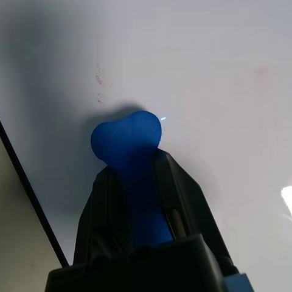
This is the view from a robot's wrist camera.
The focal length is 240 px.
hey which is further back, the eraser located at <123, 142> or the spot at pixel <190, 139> The spot at pixel <190, 139> is more distant.
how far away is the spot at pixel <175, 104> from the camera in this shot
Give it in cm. I'd estimate 14.9 cm.
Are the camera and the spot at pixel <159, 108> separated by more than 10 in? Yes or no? no
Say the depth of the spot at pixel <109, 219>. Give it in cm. Its depth is about 9.5 cm.
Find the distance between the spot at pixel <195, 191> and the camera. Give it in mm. Around 103 mm.
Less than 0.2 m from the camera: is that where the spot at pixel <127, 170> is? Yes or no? yes
